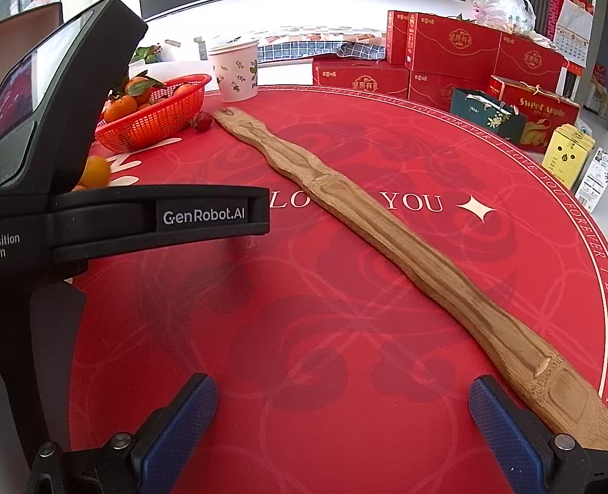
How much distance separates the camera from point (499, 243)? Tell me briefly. 15.5 cm or so.
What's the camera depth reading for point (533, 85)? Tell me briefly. I'd estimate 100.7 cm.
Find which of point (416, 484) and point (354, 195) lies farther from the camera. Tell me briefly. The farther one is point (354, 195).
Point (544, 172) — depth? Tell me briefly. That's 22.0 cm.
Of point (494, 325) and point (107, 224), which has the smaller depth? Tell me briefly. Closer: point (107, 224)
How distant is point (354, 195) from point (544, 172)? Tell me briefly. Roughly 20.6 cm in a straight line.
